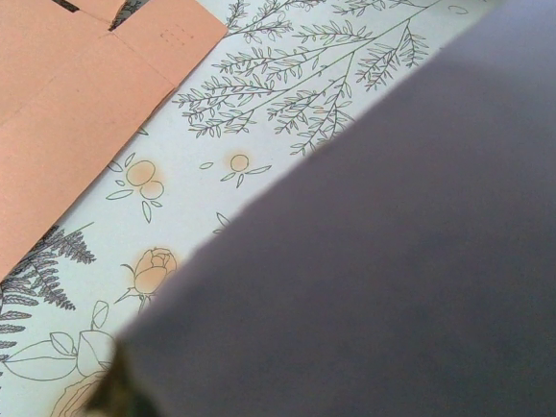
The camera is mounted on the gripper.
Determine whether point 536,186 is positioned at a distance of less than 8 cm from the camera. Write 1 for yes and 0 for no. 0
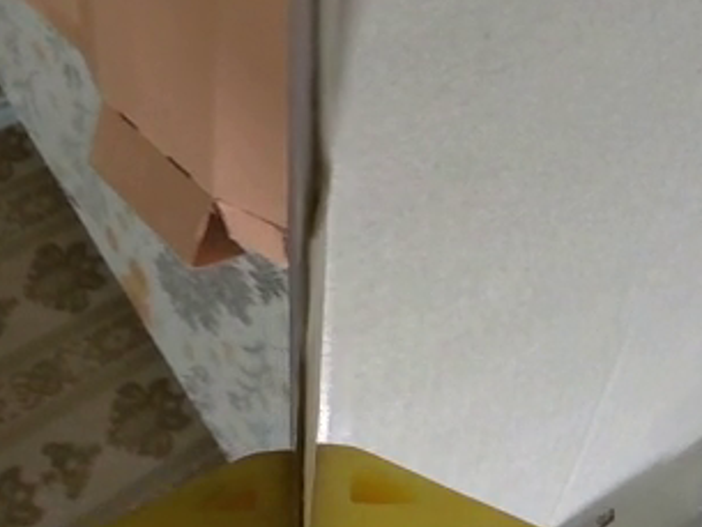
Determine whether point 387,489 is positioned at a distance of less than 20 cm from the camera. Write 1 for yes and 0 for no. 1
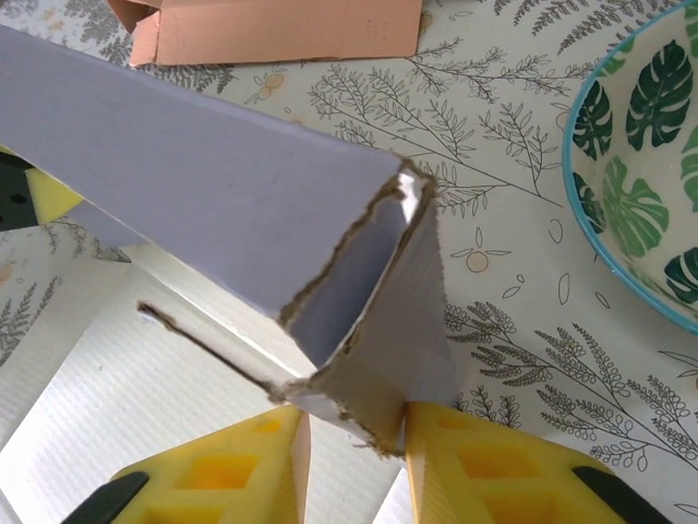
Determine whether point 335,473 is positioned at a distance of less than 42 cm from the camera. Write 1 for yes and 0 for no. 1
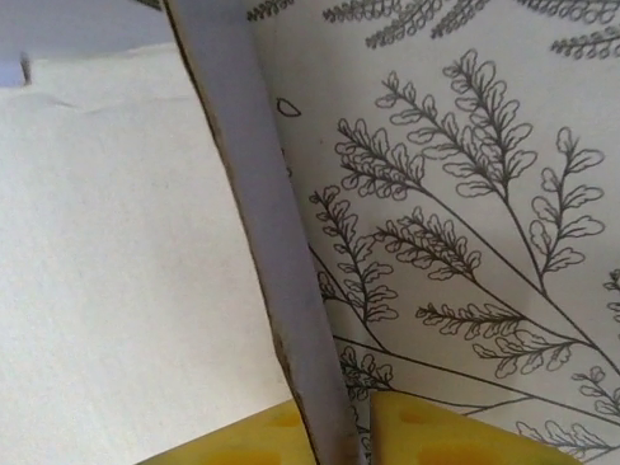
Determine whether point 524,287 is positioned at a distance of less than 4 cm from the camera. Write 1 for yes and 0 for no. 0
